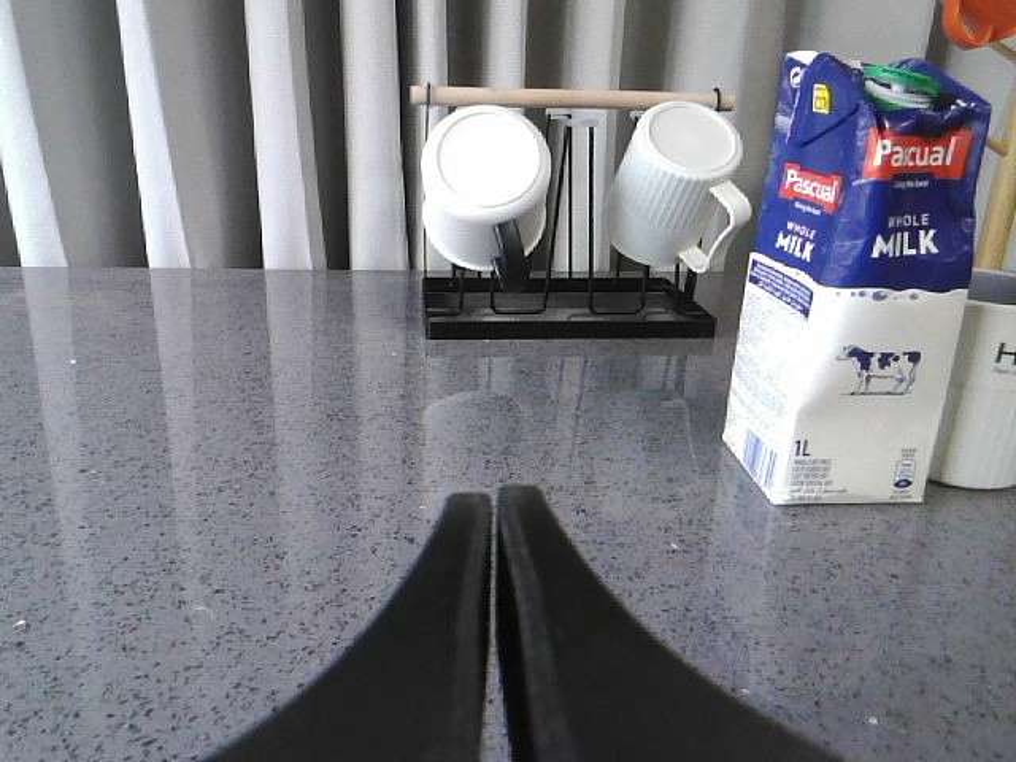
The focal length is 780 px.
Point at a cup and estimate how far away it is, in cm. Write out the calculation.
Position in the image: (683, 157)
Opposite edges: (654, 266), (716, 113)
Apparent size = sqrt((716 - 654)**2 + (266 - 113)**2) = 165 px
Actual size ~ 11.7 cm
Distance from the camera = focal length * actual size / apparent size = 780 * 11.7 / 165 = 55.3 cm
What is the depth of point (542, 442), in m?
0.425
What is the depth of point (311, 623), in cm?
28.4
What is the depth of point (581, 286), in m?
0.698
